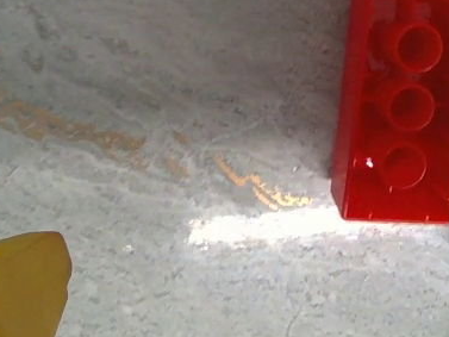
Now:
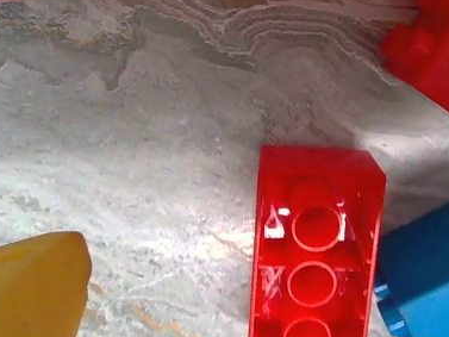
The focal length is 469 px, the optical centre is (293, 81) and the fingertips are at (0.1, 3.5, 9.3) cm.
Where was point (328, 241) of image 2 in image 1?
[428, 63]
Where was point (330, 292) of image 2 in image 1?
[428, 117]
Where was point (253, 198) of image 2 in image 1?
[340, 44]
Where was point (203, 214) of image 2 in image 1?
[290, 61]
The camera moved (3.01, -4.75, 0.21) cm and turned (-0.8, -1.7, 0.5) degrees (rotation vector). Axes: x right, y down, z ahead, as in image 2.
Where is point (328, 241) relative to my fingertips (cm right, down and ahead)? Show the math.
Same point in image 1: (428, 63)
Lens distortion: small
With the camera's turn undone = (428, 63) rotated by (0.8, 1.7, -0.5) degrees = (443, 55)
Disparity in y = 55 - 241 = -186 px
Pixels from centre = 55 - 81 = -26 px
Depth = (focal length × move down - pixels from centre × move ahead) / disparity = (469 × (-4.75) - (-26) × 0.21) / (-186) = (-2227.75 - (-5.46)) / (-186) = -2222.29 / (-186) = 11.9 cm
Right of the camera = (x - centre x) × depth / focal length = (328 - 293) × 11.9 / 469 = 0.9 cm
Down from the camera = (y - centre y) × depth / focal length = (241 - 81) × 11.9 / 469 = 4.1 cm
From the fingertips = (right, down, depth) - fingertips = (0.9, 4.1, 11.9) - (0.1, 3.5, 9.3) = (0.8, 0.6, 2.6) cm
Between the fingers? no
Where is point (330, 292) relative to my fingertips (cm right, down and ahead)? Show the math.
Same point in image 1: (428, 117)
Lens distortion: small
With the camera's turn undone = (428, 117) rotated by (0.8, 1.7, -0.5) degrees = (443, 109)
Disparity in y = 109 - 292 = -183 px
Pixels from centre = 109 - 81 = 28 px
Depth = (focal length × move down - pixels from centre × move ahead) / disparity = (469 × (-4.75) - 28 × 0.21) / (-183) = (-2227.75 - 5.88) / (-183) = -2233.63 / (-183) = 12.2 cm
Right of the camera = (x - centre x) × depth / focal length = (330 - 293) × 12.2 / 469 = 1.0 cm
Down from the camera = (y - centre y) × depth / focal length = (292 - 81) × 12.2 / 469 = 5.5 cm
From the fingertips = (right, down, depth) - fingertips = (1.0, 5.5, 12.2) - (0.1, 3.5, 9.3) = (0.9, 2.0, 2.9) cm
Between the fingers? no
